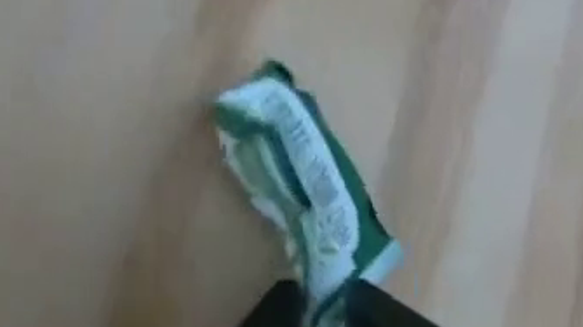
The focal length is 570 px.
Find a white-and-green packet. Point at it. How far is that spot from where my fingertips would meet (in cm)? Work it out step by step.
Where the fingertips would meet: pixel (318, 298), depth ≈ 11.0 cm
White-and-green packet: pixel (286, 157), depth ≈ 9.5 cm
Ahead = object depth - fingertip depth = 9.5 - 11.0 = -1.5 cm
Right of the fingertips ≈ -0.7 cm
Down from the fingertips ≈ -2.6 cm
Straight-line distance = √(ahead² + right² + down²) = √((-1.5)² + (-0.7)² + (-2.6)²) = 3.1 cm
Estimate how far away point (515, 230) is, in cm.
13.8
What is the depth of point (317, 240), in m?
0.10
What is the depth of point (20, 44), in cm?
8.9
